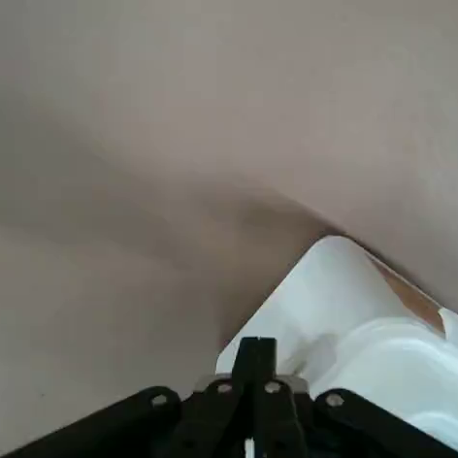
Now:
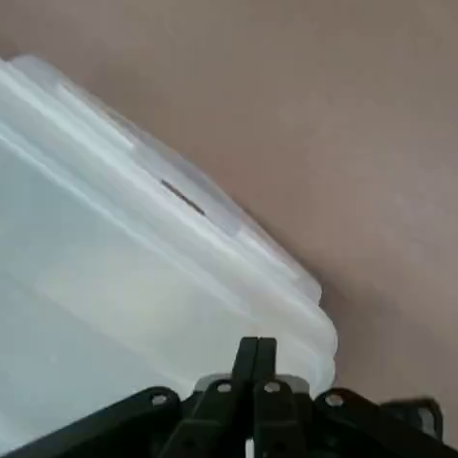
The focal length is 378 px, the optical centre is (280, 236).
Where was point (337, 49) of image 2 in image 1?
out of view
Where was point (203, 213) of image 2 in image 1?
out of view
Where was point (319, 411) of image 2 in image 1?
on the gripper
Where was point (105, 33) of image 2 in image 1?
[372, 170]
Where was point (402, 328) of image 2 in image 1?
out of view
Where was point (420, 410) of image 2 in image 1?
out of view
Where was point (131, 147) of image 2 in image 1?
out of view
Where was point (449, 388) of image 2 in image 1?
out of view
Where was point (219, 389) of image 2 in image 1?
on the gripper
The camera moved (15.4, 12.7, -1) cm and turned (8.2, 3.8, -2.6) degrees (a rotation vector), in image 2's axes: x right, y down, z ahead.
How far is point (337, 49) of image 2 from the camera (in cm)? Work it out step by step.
Same point in image 1: out of view, so can't triangulate
Depth by eye ≈ 26.2 cm
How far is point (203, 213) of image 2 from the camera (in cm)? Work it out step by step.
Same point in image 1: out of view, so can't triangulate
Depth by eye ≈ 17.0 cm
